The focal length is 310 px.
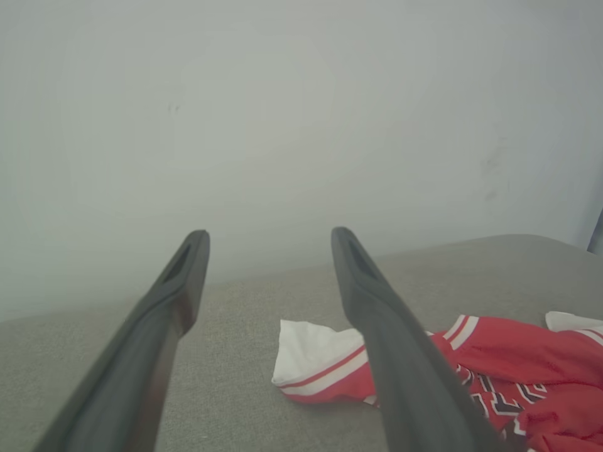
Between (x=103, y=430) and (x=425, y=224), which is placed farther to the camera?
(x=425, y=224)

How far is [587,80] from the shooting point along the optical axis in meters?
0.803

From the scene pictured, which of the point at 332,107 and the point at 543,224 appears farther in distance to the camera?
the point at 543,224

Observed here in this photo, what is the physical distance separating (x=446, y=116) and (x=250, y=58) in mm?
448

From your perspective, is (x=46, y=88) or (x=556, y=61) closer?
(x=46, y=88)

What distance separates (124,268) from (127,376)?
0.604 meters

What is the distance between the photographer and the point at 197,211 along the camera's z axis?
58.2 cm

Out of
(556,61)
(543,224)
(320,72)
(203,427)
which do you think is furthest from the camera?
(543,224)

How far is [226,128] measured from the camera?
0.548 meters

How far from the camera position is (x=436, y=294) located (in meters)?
0.428

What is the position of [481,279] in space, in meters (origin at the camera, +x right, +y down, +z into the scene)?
(0.266, 0.079, 0.469)

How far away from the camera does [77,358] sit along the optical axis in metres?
0.319

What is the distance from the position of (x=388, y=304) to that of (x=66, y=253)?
0.642m

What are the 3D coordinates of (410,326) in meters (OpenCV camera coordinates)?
(0.024, 0.022, 0.069)

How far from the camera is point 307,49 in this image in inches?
21.53

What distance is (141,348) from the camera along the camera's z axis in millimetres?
63

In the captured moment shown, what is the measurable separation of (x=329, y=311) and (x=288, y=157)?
0.328 meters

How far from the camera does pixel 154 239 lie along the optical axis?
0.574 m

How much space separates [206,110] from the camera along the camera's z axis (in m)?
0.527

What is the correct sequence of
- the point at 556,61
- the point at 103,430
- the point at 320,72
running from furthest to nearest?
1. the point at 556,61
2. the point at 320,72
3. the point at 103,430

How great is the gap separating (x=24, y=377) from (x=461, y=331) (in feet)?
1.453

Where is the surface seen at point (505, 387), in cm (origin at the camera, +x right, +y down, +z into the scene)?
(17.7, 14.0, 27.4)

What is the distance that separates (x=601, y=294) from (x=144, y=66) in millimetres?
767
